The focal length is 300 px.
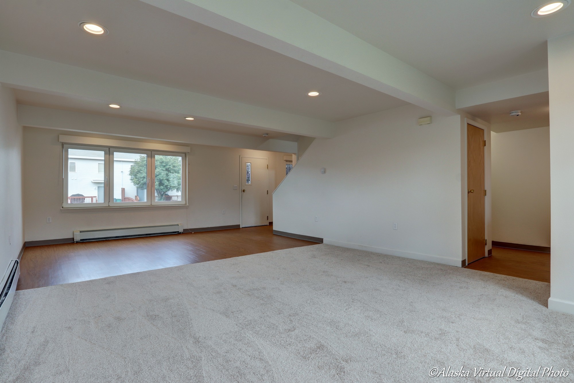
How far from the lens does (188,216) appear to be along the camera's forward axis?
297 inches

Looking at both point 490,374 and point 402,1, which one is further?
point 402,1

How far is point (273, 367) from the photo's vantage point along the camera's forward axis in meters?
1.78

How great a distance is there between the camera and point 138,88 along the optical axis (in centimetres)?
363

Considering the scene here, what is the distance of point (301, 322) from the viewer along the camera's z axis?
239cm

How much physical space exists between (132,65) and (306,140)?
432 cm

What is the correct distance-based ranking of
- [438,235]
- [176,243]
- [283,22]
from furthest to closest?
[176,243] → [438,235] → [283,22]

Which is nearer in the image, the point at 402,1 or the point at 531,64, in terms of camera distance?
the point at 402,1

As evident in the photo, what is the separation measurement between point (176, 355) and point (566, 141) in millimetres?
3439

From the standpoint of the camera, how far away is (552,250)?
2.63 meters

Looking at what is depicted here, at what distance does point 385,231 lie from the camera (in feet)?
16.2

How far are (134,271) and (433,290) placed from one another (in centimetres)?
358

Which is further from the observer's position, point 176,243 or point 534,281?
point 176,243

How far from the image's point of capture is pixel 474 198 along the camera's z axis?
4.41 metres

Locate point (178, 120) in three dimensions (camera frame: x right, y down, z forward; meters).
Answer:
(-2.01, -1.30, 5.52)

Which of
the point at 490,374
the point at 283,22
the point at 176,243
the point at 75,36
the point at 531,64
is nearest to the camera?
the point at 490,374

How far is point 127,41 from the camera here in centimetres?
262

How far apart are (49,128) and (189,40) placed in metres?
4.28

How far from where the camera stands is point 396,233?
478 centimetres

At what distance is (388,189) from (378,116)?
124 centimetres

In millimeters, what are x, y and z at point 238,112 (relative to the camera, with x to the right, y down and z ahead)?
(-733, -1194, 4500)

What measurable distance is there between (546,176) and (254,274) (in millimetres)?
5142

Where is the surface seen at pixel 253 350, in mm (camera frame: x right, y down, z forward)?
(-218, 1045, 1960)
